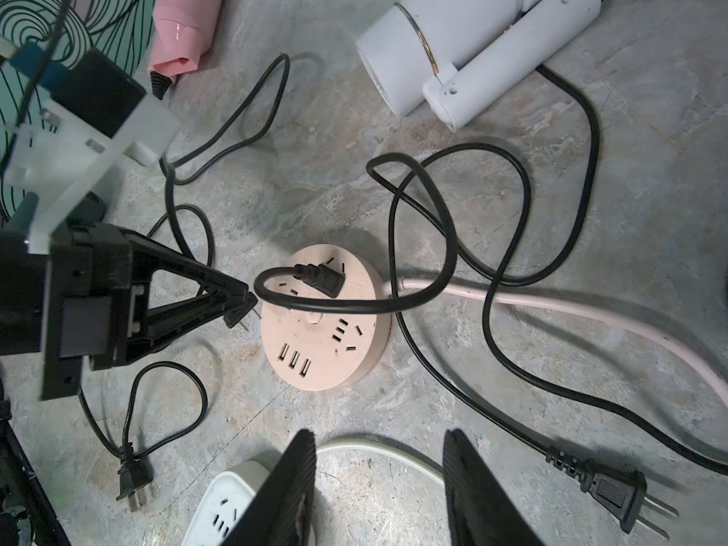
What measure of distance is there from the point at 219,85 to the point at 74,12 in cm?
29.5

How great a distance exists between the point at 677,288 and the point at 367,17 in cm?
35.0

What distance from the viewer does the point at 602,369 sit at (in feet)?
0.644

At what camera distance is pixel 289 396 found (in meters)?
0.283

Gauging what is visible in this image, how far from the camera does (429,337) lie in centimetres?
24.3

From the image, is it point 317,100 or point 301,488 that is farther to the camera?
point 317,100

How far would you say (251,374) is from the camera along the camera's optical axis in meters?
0.304

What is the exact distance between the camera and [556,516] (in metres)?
0.193

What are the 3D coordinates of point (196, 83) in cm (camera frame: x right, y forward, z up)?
(-22.8, 43.4, 24.1)

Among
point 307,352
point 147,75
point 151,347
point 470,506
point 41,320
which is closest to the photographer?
point 470,506

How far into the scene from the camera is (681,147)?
20.0 centimetres

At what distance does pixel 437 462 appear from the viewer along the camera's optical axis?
22.5 centimetres

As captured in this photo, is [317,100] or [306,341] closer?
[306,341]

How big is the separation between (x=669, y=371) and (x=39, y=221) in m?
0.337

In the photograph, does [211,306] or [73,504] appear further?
[73,504]

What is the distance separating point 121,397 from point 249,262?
0.718 feet

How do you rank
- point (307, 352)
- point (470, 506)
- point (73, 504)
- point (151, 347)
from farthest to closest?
point (73, 504) → point (307, 352) → point (151, 347) → point (470, 506)

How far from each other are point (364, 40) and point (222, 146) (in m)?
0.226

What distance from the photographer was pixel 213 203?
372mm

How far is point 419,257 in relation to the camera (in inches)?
10.14

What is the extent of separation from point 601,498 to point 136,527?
16.03 inches

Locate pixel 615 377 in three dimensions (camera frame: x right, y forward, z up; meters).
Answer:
(0.155, 0.193, -0.060)

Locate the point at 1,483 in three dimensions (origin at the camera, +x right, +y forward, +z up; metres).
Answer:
(-0.453, 0.414, -0.245)
